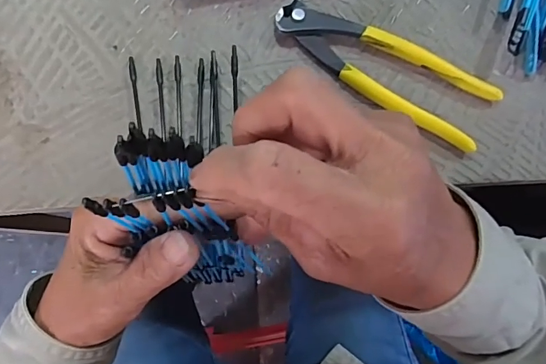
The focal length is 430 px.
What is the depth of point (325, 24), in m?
0.30
